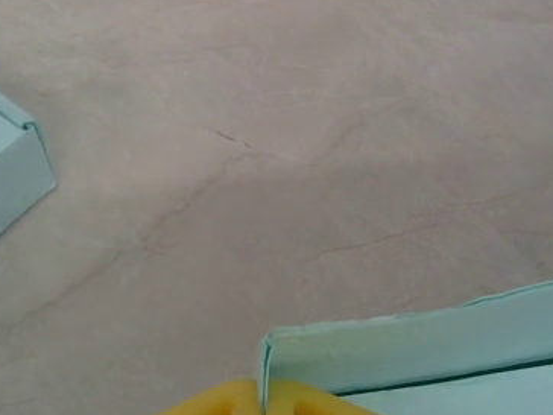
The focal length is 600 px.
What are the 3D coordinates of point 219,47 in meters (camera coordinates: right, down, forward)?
(-0.030, -0.085, 0.313)

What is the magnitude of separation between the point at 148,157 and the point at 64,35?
9.1 cm

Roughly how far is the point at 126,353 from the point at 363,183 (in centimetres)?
12.9

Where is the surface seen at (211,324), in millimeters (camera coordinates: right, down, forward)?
(-26, 46, 236)

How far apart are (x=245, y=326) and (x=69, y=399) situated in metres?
0.070

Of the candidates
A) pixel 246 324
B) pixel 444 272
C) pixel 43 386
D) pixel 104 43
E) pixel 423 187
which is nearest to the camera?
pixel 43 386

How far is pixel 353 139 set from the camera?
0.954ft

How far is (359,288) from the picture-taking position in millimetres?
251

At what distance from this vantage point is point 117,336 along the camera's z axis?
229mm

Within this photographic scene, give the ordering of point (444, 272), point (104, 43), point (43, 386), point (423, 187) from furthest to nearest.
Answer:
point (104, 43) > point (423, 187) > point (444, 272) > point (43, 386)

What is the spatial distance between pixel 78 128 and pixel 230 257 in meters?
0.097

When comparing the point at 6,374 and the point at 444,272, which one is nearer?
the point at 6,374

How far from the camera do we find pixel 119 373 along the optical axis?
22.2cm

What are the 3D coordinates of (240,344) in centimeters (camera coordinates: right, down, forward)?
(-1.4, 5.3, 23.3)

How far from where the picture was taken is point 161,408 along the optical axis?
218 millimetres

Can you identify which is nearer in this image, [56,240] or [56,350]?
[56,350]

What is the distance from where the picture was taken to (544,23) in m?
0.351

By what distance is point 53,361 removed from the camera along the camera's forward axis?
0.222 m

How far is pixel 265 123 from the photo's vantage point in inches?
11.43

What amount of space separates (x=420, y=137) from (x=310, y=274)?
95 mm

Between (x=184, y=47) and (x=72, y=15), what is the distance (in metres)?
0.065

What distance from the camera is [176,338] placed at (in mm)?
232
